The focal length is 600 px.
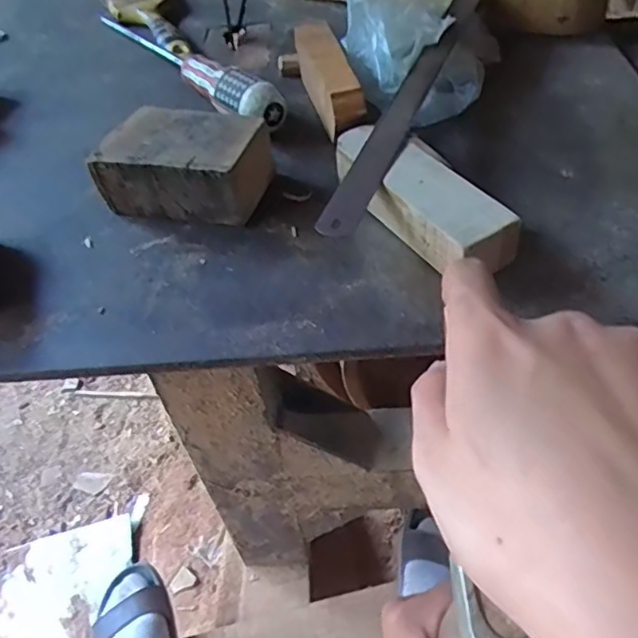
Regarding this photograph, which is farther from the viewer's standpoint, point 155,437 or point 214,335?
point 155,437

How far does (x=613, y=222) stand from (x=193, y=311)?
23.3cm

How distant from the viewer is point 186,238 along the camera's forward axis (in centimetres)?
35.9

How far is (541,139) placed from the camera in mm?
397

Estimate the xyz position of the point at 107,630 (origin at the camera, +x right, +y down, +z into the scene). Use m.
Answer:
(-0.277, 0.407, 0.789)

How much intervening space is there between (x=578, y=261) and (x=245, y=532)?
0.650 metres

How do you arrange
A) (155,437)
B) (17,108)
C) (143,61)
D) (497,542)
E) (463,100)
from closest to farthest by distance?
(497,542) → (463,100) → (17,108) → (143,61) → (155,437)

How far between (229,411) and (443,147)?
0.339m

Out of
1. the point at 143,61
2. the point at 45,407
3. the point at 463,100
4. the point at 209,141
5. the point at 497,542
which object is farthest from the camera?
the point at 45,407

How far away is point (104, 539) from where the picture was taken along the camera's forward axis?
46.12 inches

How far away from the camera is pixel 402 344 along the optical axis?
0.295m

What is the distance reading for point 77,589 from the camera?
1.128 meters

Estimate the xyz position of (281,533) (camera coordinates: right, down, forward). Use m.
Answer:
(-0.051, 0.295, 0.833)

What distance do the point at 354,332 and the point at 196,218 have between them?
133 millimetres

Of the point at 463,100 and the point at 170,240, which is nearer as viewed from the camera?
the point at 170,240

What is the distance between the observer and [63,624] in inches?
43.57

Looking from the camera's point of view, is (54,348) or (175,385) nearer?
(54,348)

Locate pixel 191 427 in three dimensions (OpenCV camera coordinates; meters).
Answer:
(-0.133, 0.114, 0.632)

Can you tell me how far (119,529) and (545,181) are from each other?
108.5 cm

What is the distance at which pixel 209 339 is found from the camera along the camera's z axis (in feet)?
0.996

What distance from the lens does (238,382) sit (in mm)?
571

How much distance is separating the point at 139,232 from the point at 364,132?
0.151m

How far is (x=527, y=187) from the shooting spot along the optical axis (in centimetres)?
35.8
